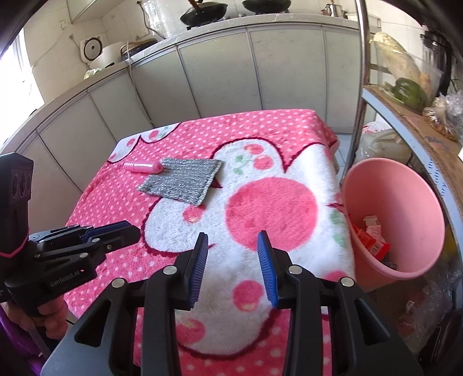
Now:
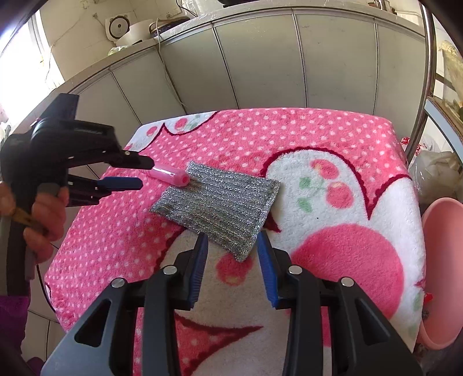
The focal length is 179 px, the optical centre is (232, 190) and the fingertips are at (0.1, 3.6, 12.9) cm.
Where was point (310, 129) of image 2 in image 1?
[246, 126]
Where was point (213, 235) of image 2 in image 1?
[179, 195]
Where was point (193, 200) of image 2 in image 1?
[165, 179]
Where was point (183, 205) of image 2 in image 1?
[159, 183]
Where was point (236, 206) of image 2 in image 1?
[193, 177]
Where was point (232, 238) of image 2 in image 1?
[191, 194]
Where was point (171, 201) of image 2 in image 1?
[151, 182]
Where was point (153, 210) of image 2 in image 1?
[138, 191]
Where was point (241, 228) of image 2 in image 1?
[196, 188]
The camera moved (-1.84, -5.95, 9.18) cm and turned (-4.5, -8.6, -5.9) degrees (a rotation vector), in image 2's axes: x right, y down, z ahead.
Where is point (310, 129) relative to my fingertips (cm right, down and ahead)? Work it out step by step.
Same point in image 1: (246, 126)
Lens distortion: too large to triangulate
Estimated depth ≈ 22.0 cm
Right of the camera ≈ 10.8 cm
Down from the camera ≈ -8.5 cm
From the fingertips = (right, down, depth) - fingertips = (10.8, -8.5, 22.0) - (0.1, 3.6, 12.9) = (10.7, -12.1, 9.1) cm
Between the fingers? no
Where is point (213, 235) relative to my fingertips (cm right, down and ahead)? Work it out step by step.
Same point in image 1: (179, 195)
Lens distortion: small
Without the rotation = (179, 195) rotated by (4.5, 8.6, 5.9) degrees = (208, 177)
Parallax in y = 177 - 235 = -58 px
Pixels from centre = 177 - 190 = -13 px
Depth = (focal length · move down - pixels from centre · move ahead) / parallax = (179 · (-5.95) - (-13) · 9.18) / (-58) = (-1065.05 - (-119.34)) / (-58) = -945.71 / (-58) = 16.3 cm
Right of the camera = (x - centre x) · depth / focal length = (213 - 232) · 16.3 / 179 = -1.7 cm
Down from the camera = (y - centre y) · depth / focal length = (235 - 190) · 16.3 / 179 = 4.1 cm
From the fingertips = (right, down, depth) - fingertips = (-1.7, 4.1, 16.3) - (0.1, 3.6, 12.9) = (-1.8, 0.5, 3.4) cm
Between the fingers? no
